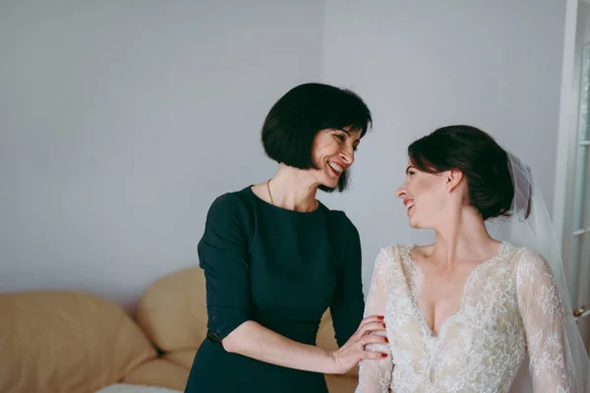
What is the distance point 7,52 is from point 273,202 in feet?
4.47

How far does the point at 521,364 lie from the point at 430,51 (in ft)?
5.81

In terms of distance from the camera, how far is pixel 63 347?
2219mm

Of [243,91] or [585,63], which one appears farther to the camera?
[243,91]

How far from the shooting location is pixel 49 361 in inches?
85.2

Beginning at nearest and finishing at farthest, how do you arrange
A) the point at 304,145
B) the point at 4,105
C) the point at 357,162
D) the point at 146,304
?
the point at 304,145, the point at 4,105, the point at 146,304, the point at 357,162

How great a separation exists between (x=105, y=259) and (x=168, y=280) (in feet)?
1.10

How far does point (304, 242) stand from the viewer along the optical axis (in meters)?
1.46

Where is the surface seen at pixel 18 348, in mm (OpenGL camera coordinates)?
(-1043, -572, -2102)

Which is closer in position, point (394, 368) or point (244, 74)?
point (394, 368)

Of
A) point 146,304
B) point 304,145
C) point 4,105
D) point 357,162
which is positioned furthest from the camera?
point 357,162

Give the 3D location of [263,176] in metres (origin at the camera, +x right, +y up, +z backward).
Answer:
(-0.18, 0.11, -3.09)

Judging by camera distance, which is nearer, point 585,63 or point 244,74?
point 585,63

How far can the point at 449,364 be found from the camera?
53.0 inches

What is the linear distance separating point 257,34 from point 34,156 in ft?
4.43

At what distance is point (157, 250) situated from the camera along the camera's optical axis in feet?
8.92

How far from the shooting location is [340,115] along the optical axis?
1.40 metres

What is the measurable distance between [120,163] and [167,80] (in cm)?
47

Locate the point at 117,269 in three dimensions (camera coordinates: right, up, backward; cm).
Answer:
(-82, -34, -259)

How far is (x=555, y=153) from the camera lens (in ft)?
7.86

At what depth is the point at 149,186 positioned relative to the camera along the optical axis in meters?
2.65

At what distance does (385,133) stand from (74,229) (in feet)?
5.48

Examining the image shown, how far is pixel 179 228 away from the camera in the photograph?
2781 millimetres
